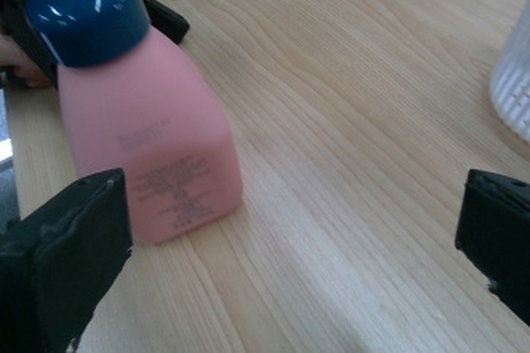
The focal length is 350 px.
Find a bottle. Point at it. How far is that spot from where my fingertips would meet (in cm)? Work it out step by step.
Where the fingertips would meet: at (288, 181), depth ≈ 11.2 cm
Bottle: at (146, 120), depth ≈ 13.2 cm
Forward = object depth - fingertip depth = 13.2 - 11.2 = 2.0 cm
Right of the fingertips ≈ -5.3 cm
Down from the fingertips ≈ -2.2 cm
Straight-line distance = sqrt(forward^2 + right^2 + down^2) = sqrt(2.0^2 + (-5.3)^2 + (-2.2)^2) = 6.1 cm
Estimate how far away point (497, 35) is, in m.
0.275
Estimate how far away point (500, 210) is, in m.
0.075
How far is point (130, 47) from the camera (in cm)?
12.0
